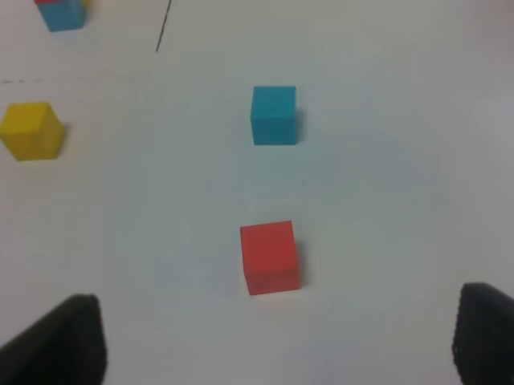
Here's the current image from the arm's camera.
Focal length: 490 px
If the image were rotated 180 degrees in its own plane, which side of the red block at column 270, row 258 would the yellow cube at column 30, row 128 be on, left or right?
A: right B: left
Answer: A
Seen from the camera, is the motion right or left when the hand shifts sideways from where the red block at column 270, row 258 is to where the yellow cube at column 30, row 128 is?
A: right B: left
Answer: B
